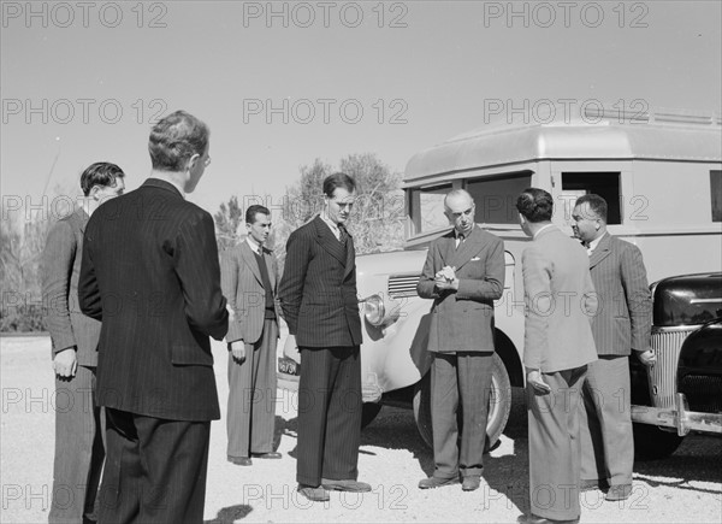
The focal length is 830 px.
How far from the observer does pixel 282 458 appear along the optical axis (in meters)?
6.34

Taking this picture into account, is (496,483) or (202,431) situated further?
(496,483)

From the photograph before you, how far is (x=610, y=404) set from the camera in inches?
202

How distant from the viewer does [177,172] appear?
280 centimetres

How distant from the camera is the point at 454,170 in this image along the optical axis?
713cm

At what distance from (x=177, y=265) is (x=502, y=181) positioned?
14.9 ft

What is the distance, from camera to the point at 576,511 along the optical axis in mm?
4441

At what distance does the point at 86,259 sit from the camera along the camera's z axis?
310 cm

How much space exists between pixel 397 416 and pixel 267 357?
7.43ft

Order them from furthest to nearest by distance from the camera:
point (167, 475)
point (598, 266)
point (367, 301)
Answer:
1. point (367, 301)
2. point (598, 266)
3. point (167, 475)

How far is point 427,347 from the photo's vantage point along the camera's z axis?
223 inches

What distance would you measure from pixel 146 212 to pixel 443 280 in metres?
3.02

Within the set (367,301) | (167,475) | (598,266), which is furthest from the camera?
(367,301)

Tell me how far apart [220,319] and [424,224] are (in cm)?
517

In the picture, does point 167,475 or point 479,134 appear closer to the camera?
point 167,475

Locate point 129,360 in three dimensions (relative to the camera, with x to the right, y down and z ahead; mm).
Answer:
(-746, 318, 2684)

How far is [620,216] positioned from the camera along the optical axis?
6.54m

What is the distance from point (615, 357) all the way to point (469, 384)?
934 millimetres

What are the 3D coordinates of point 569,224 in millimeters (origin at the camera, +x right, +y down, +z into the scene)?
(1615, -289, 6441)

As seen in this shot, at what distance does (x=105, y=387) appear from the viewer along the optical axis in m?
2.71

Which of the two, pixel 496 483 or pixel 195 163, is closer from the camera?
pixel 195 163

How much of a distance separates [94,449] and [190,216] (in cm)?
193

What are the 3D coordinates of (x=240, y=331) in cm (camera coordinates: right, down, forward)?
(-87, 50, 601)
